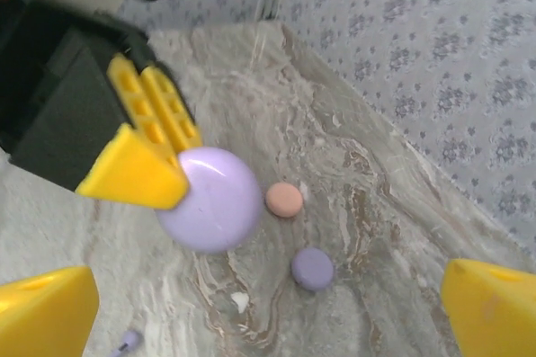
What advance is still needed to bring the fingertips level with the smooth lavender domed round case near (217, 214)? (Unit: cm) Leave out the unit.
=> 5.5
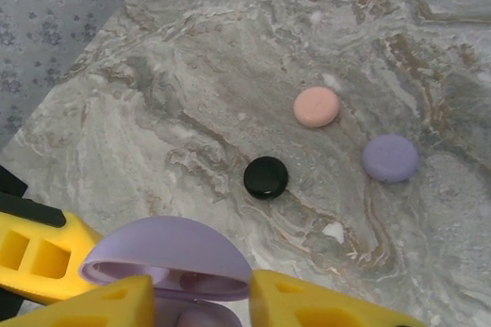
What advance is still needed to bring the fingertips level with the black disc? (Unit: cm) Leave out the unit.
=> 27.8
